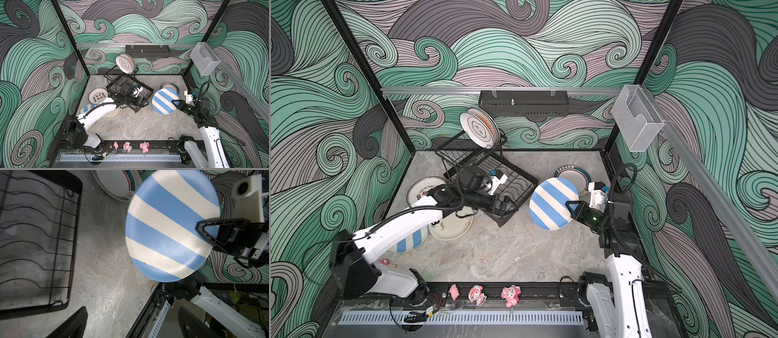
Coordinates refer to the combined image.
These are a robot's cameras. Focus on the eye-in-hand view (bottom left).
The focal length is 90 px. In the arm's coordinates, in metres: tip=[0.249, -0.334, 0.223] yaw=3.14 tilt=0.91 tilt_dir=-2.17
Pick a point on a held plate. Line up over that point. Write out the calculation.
Held plate: pixel (167, 228)
Spot straight below the gripper: (85, 292)
Offset right in the image ≈ 0.093 m
Offset up in the image ≈ 0.120 m
Image right, in the arm's axes = (cos(yaw), sin(yaw)) = (cos(3.14), sin(3.14)) = (-1.000, 0.002)
Image up, in the arm's axes = (-sin(yaw), cos(yaw)) = (-0.002, -1.000)
Move = offset right · image right + offset up · image up = 0.093 · (-1.000, 0.002) + 0.120 · (-0.002, -1.000) = (-0.093, -0.120) m
Target = tip + move = (0.249, -0.334) + (-0.093, -0.120) = (0.156, -0.454) m
Length of the move = √((-0.093)² + (-0.120)²) = 0.152 m
Lined up already (within 0.02 m)? 0.152 ≥ 0.02, so no
